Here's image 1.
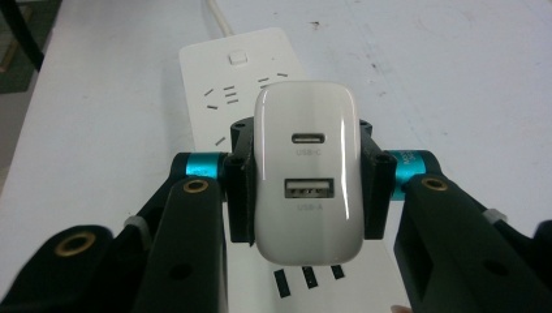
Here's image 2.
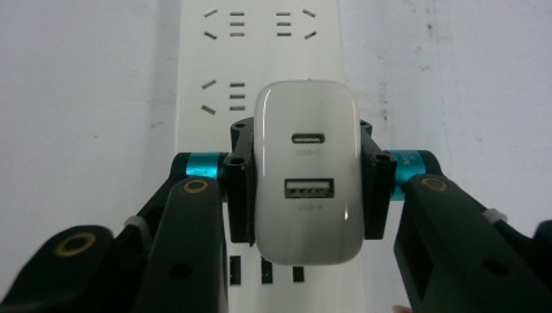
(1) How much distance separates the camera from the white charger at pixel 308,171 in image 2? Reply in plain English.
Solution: Roughly 90 mm from the viewpoint.
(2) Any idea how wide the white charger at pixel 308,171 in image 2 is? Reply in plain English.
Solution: I'd say 33 mm.
